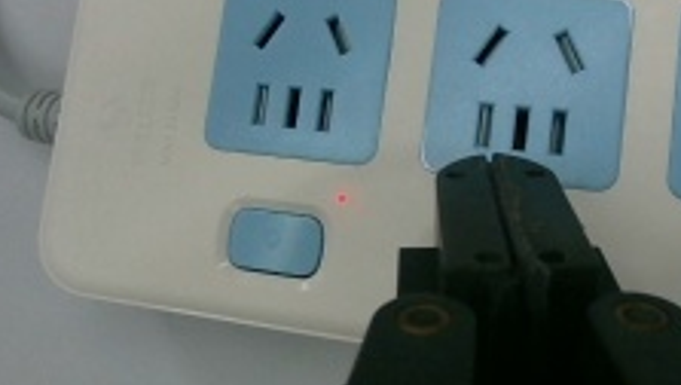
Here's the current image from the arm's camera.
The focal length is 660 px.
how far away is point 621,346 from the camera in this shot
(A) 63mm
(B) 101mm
(A) 63mm
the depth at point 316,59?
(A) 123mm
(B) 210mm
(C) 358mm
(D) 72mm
(A) 123mm
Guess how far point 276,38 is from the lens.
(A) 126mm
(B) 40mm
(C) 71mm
(A) 126mm
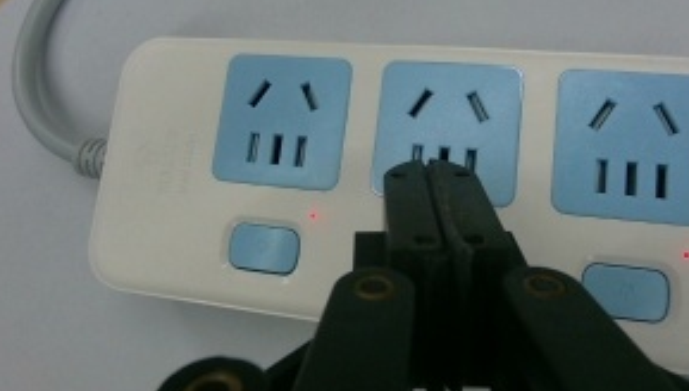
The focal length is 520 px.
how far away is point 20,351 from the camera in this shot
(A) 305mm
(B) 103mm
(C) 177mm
(C) 177mm
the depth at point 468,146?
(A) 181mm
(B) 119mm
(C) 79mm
(B) 119mm
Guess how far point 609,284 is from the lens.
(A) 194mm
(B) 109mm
(B) 109mm
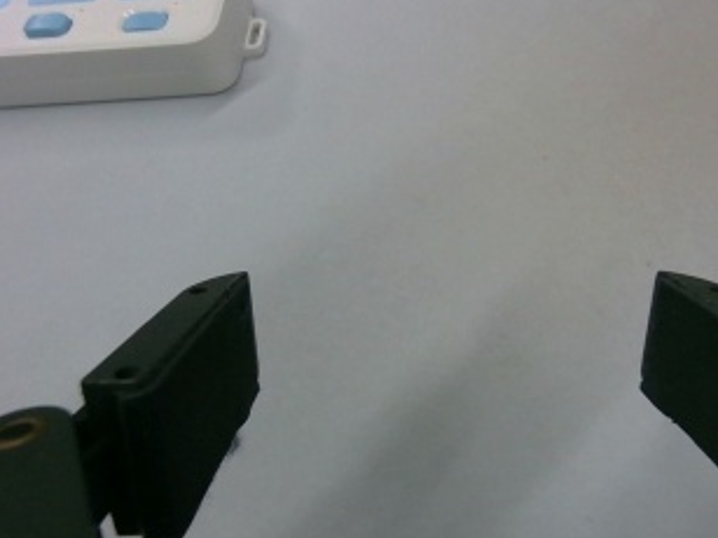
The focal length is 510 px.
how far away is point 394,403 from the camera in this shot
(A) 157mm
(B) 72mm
(A) 157mm
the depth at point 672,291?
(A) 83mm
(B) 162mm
(A) 83mm
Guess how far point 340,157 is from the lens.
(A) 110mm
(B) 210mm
(B) 210mm
